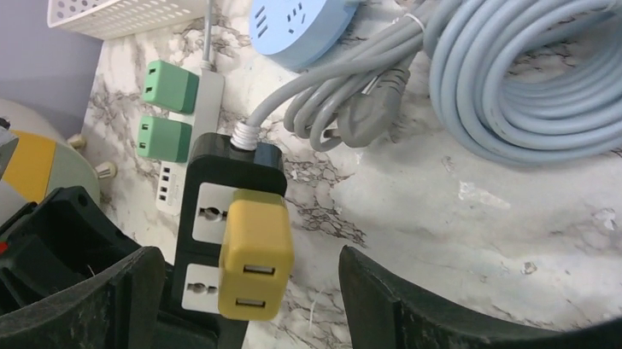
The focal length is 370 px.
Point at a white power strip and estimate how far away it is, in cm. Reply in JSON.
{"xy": [203, 119], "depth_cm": 39.1}
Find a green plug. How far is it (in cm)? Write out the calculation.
Position in the image: (171, 81)
Endpoints: (144, 80), (196, 93)
Size in the image = sqrt((196 - 144)^2 + (93 - 80)^2) = 54 px
Real size ≈ 5.1 cm
Depth = focal length * real size / size in the image = 370 * 5.1 / 54 = 34.9 cm
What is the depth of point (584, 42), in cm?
20.3
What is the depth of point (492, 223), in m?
0.23
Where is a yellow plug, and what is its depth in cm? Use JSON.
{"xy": [256, 249], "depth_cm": 14.2}
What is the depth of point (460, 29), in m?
0.17
